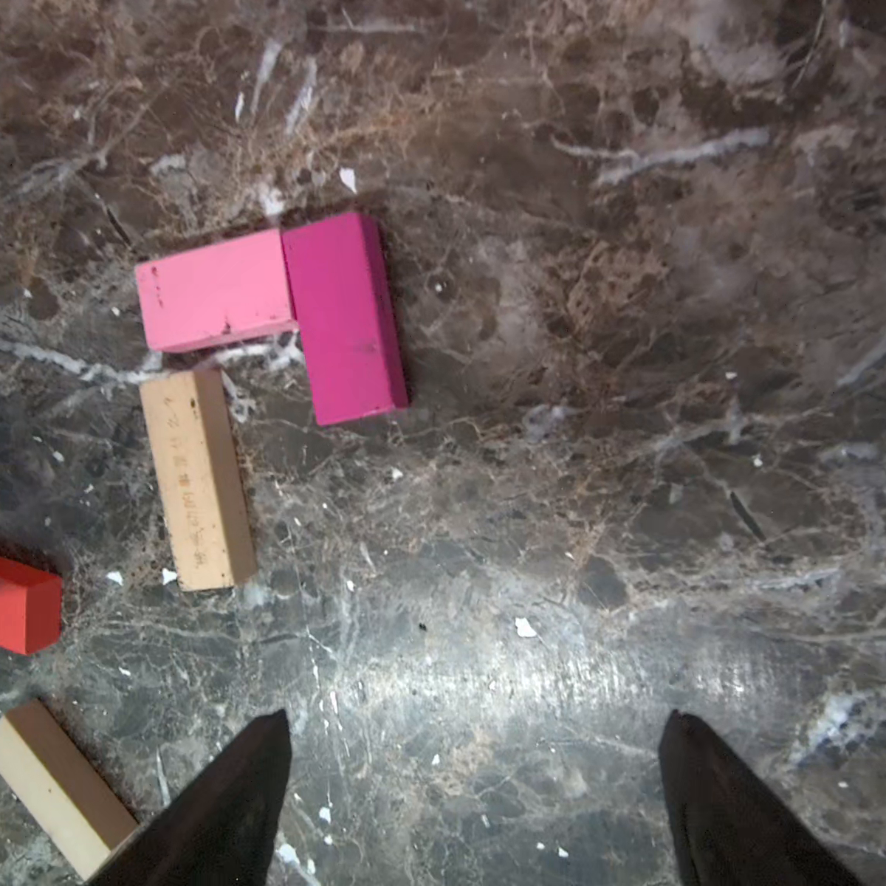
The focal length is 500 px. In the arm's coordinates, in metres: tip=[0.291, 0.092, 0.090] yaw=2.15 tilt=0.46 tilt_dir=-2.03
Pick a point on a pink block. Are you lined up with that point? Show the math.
Pink block: pixel (213, 293)
Where the gripper would land: (530, 595)
Gap right in the image ≈ -0.108 m
Gap up in the image ≈ 0.097 m
Image right, in the arm's axes = (cos(yaw), sin(yaw)) = (cos(2.15), sin(2.15)) = (-0.547, 0.837)
Image up, in the arm's axes = (-sin(yaw), cos(yaw)) = (-0.837, -0.547)
Move = gap right × image right + gap up × image up = -0.108 × (-0.547, 0.837) + 0.097 × (-0.837, -0.547) = (-0.022, -0.143) m
New position = tip + move = (0.291, 0.092) + (-0.022, -0.143) = (0.269, -0.051) m
Distance to move = √((-0.022)² + (-0.143)²) = 0.145 m
Lined up (within 0.02 m)? 0.145 ≥ 0.02, so no
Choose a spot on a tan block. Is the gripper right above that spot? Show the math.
Tan block: pixel (184, 401)
Where the gripper would land: (530, 595)
Gap right in the image ≈ -0.124 m
Gap up in the image ≈ 0.062 m
Image right, in the arm's axes = (cos(yaw), sin(yaw)) = (cos(2.15), sin(2.15)) = (-0.547, 0.837)
Image up, in the arm's axes = (-sin(yaw), cos(yaw)) = (-0.837, -0.547)
Move = gap right × image right + gap up × image up = -0.124 × (-0.547, 0.837) + 0.062 × (-0.837, -0.547) = (0.016, -0.138) m
New position = tip + move = (0.291, 0.092) + (0.016, -0.138) = (0.307, -0.046) m
Distance to move = √(0.016² + (-0.138)²) = 0.139 m
Lined up (within 0.02 m)? 0.139 ≥ 0.02, so no
